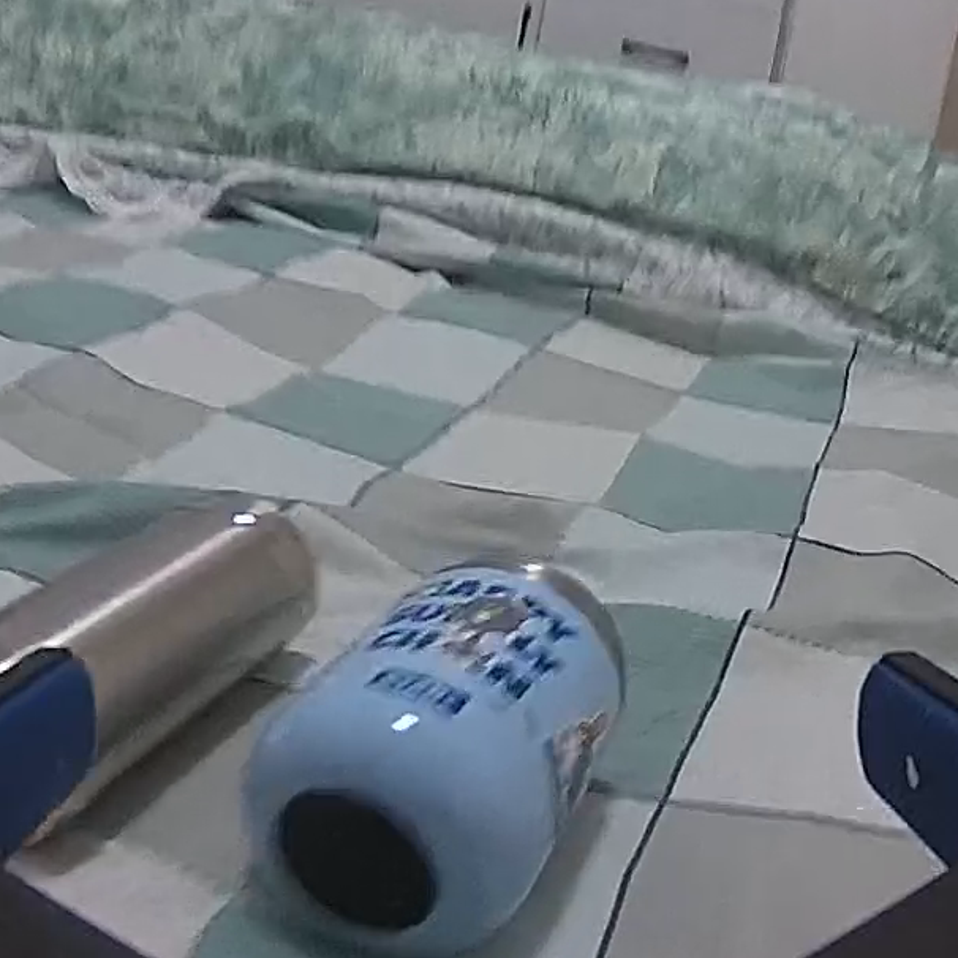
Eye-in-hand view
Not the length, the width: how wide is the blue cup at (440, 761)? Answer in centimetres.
Approximately 8.0 cm
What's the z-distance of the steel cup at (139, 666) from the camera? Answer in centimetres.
Approximately 32.0 cm
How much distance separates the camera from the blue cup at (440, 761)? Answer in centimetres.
Approximately 27.5 cm
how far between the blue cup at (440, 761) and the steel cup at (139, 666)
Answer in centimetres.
Approximately 9.9 cm
